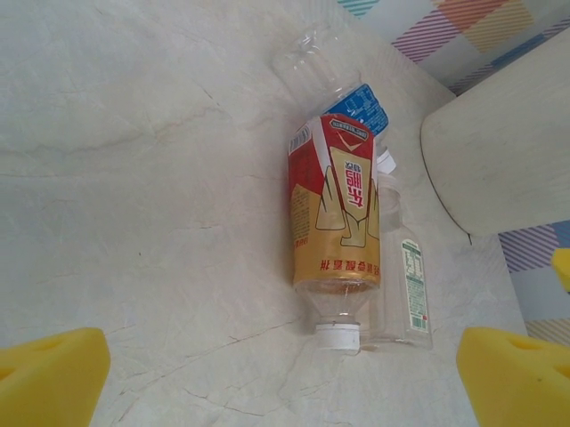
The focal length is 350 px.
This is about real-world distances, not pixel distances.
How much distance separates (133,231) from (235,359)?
10.5 cm

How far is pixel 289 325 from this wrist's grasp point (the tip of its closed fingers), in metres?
0.179

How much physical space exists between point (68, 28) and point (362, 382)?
34.3 cm

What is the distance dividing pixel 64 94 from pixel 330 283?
8.13 inches

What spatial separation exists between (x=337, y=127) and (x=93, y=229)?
0.189 metres

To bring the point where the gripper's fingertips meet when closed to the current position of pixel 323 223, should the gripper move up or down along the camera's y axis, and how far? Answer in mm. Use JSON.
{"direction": "up", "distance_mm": 29}

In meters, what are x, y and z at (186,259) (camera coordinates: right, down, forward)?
(-0.061, 0.029, 0.228)

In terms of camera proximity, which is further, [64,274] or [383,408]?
[383,408]

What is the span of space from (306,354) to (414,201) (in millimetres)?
279

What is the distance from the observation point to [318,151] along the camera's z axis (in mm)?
272

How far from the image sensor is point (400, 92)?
54.5 cm

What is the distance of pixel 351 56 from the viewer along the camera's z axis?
474 millimetres

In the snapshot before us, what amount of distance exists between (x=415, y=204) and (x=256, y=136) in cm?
25.6

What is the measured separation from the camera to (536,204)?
0.442 meters

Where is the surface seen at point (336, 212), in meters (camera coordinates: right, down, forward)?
(0.040, -0.002, 0.250)

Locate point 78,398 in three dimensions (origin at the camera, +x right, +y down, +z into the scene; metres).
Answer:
(-0.047, 0.043, 0.081)

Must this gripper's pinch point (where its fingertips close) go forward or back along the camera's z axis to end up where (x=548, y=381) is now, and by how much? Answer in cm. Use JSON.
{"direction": "back", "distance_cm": 2.8}

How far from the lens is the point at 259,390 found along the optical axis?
0.232 metres

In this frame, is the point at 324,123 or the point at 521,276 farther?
the point at 521,276

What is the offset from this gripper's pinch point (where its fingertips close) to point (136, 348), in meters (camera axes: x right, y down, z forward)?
(-0.080, 0.039, 0.100)

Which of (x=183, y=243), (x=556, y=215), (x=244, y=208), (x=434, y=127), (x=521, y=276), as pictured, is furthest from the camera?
(x=521, y=276)

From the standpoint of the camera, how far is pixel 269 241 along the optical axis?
0.278m

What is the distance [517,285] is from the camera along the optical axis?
637mm

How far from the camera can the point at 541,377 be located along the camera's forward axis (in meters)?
0.066

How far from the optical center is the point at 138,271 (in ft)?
0.675

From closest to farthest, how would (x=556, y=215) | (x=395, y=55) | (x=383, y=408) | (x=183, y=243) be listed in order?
(x=183, y=243), (x=383, y=408), (x=556, y=215), (x=395, y=55)

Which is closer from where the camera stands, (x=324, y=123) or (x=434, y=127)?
(x=324, y=123)
